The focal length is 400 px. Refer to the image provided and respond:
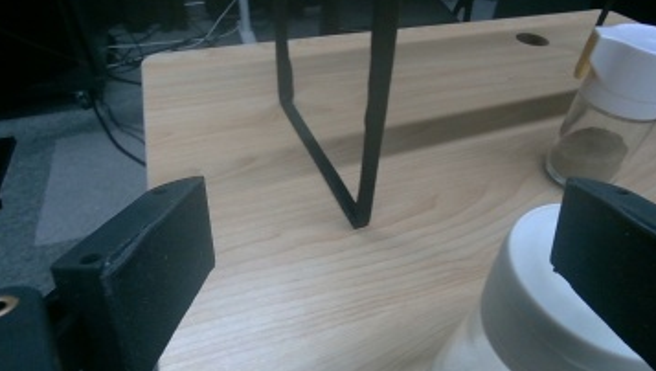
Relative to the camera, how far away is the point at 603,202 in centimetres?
7.9

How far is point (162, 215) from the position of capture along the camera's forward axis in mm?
81

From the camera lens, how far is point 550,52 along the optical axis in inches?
19.86

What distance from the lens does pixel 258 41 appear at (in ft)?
6.62

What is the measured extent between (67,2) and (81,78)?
0.811 feet

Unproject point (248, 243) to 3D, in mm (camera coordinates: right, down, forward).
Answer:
(-49, 36, 251)

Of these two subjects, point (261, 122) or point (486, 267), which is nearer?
point (486, 267)

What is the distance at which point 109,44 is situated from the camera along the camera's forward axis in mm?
1905

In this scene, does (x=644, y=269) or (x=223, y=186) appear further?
(x=223, y=186)

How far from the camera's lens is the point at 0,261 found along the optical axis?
1057 millimetres

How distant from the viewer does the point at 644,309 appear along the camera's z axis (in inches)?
2.70

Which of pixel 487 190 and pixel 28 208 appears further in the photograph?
pixel 28 208

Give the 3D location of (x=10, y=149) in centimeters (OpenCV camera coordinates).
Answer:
(-105.9, -11.9, 138.0)

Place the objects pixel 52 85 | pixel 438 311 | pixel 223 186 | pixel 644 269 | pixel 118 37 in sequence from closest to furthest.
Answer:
pixel 644 269 < pixel 438 311 < pixel 223 186 < pixel 52 85 < pixel 118 37

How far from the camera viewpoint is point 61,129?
1486mm

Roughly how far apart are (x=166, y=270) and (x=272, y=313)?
0.14 m

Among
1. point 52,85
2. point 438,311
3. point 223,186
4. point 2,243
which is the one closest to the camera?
point 438,311

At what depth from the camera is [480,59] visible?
1.561 ft

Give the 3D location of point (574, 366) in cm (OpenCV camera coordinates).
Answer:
(5.7, 4.2, 8.8)

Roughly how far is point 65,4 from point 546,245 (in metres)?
1.63

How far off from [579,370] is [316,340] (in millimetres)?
138

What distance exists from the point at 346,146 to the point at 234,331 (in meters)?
0.18

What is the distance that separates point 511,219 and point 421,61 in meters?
0.25
